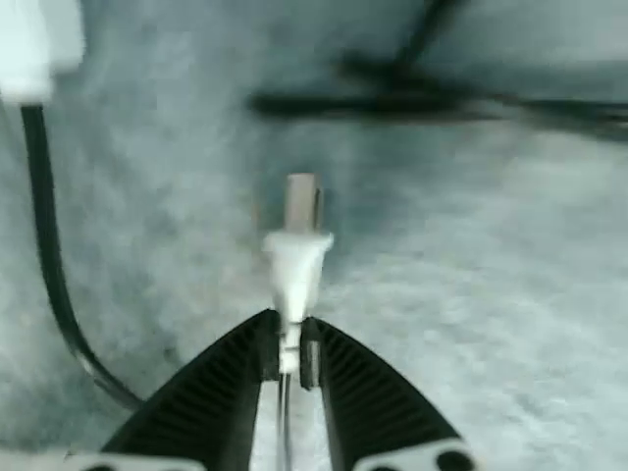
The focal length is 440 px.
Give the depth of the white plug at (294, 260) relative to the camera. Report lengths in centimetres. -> 12.0
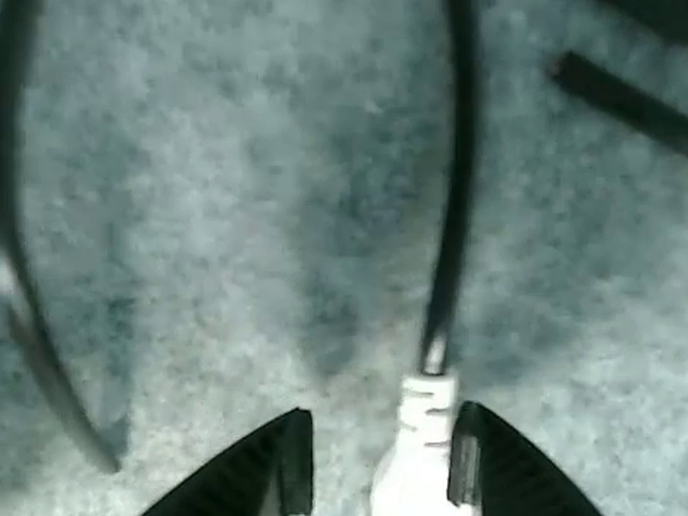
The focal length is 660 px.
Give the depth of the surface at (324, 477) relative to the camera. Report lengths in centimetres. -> 13.5
